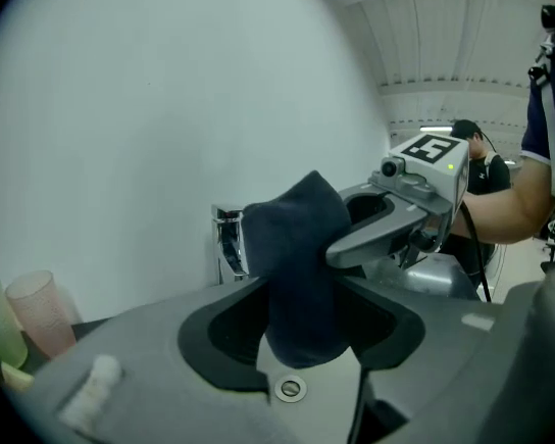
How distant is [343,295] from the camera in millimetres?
79

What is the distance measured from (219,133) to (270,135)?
14.5cm

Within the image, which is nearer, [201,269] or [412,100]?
[201,269]

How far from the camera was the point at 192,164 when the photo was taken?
253 millimetres

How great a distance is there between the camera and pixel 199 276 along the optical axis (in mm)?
287

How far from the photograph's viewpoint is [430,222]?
0.337ft

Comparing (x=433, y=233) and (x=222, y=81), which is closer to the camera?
(x=433, y=233)

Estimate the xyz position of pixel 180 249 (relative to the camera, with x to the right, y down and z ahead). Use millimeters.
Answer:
(-174, 51, 258)

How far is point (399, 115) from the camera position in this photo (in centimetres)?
232.8

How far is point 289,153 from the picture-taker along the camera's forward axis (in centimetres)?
43.0

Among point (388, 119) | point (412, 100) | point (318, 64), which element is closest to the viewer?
point (318, 64)

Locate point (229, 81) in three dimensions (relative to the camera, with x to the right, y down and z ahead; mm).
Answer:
(-118, -305, 256)

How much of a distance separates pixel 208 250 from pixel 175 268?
0.070 meters

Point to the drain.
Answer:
[290,388]

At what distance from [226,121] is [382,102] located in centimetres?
328.1

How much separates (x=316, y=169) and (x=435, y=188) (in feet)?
1.566

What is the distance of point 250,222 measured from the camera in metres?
0.116

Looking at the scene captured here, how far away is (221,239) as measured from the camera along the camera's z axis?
0.239 metres
